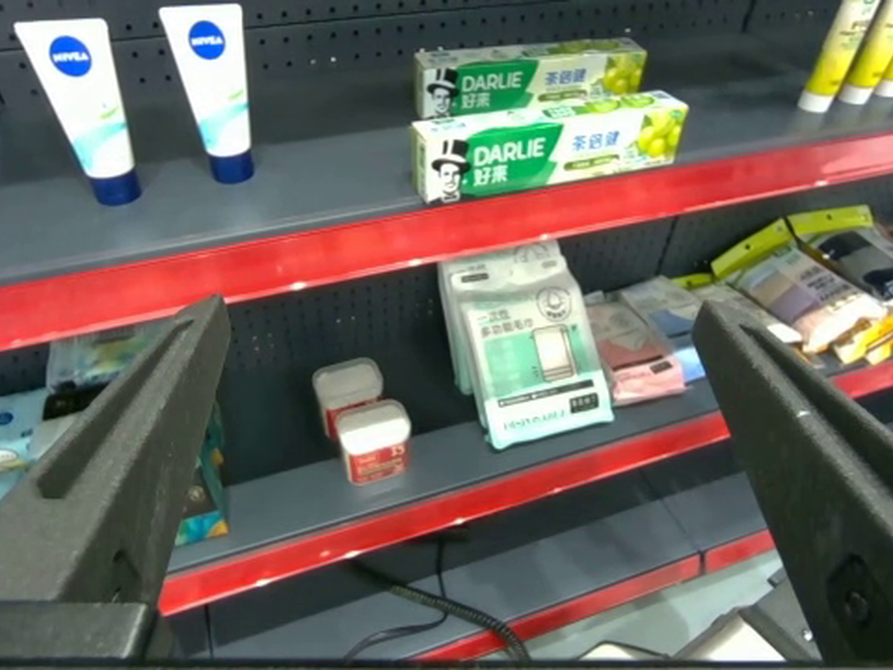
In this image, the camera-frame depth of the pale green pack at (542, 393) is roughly 82 centimeters.
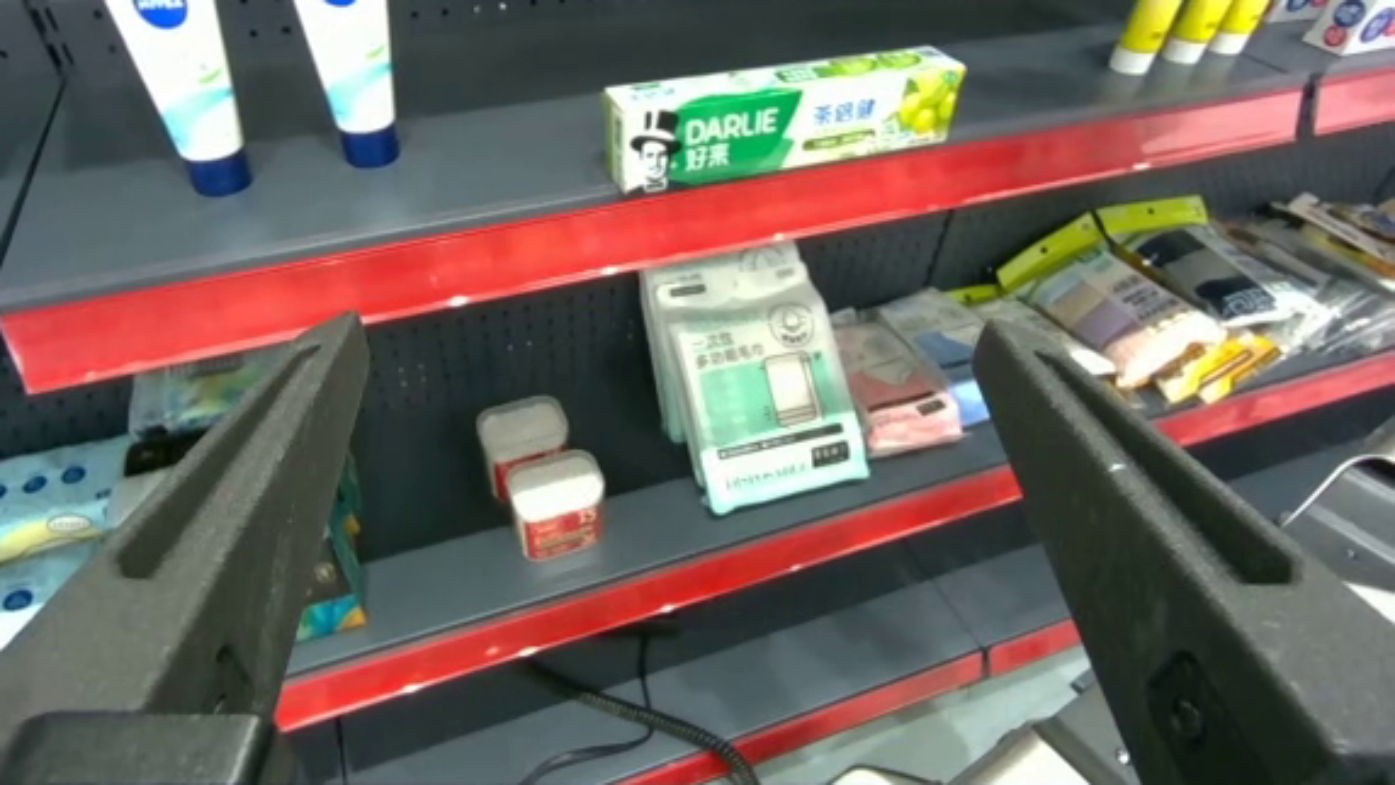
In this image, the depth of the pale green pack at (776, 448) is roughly 82 centimeters.
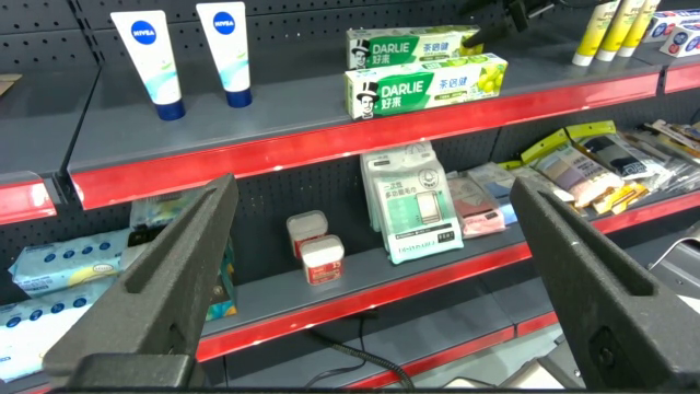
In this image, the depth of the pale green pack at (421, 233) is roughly 82 centimeters.
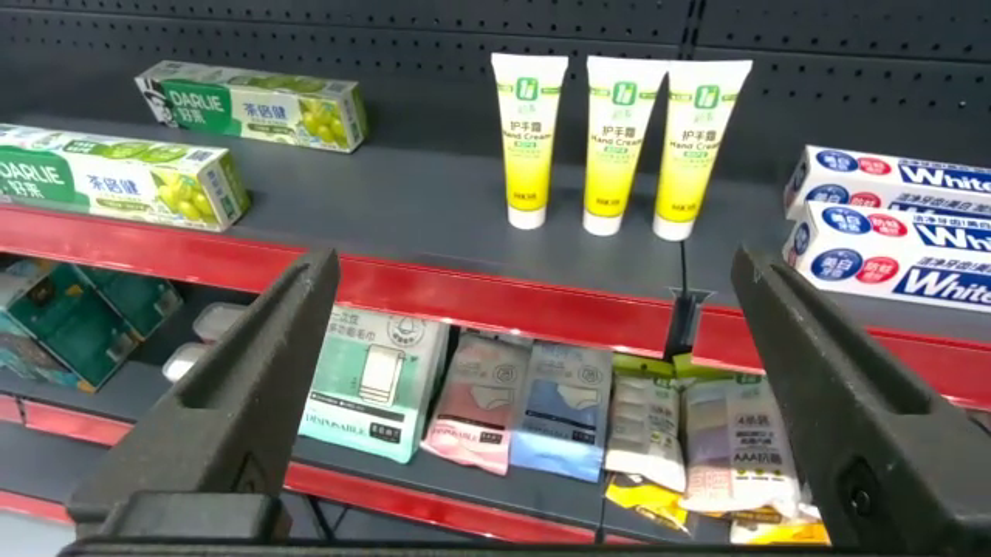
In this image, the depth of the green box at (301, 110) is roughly 45 centimeters.
